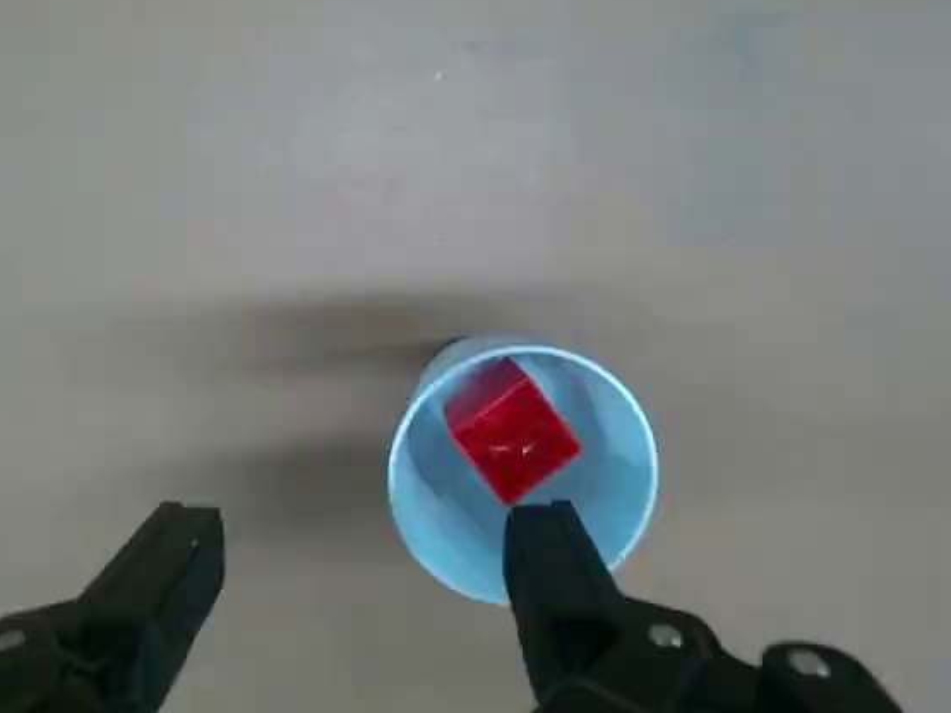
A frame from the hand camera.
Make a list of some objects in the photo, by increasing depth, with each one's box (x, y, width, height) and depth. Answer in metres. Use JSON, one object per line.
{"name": "red cube", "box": [446, 358, 135, 148], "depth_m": 0.211}
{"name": "light blue cup", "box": [387, 336, 271, 269], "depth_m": 0.224}

